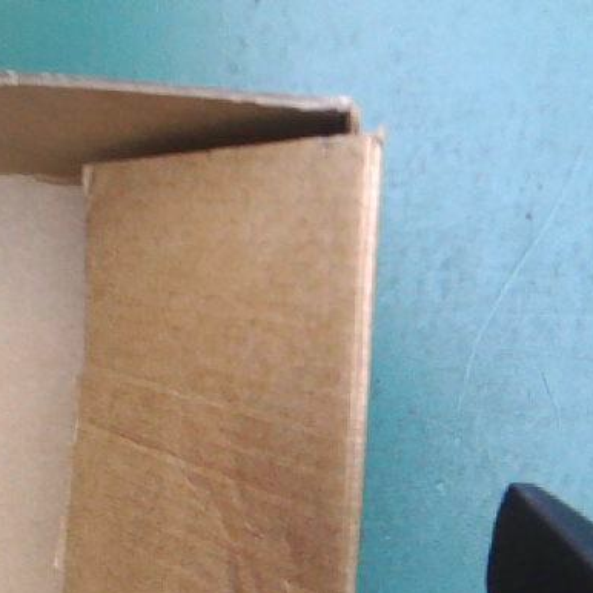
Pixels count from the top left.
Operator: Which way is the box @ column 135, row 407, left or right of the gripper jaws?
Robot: left
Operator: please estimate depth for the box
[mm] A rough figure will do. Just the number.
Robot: 197
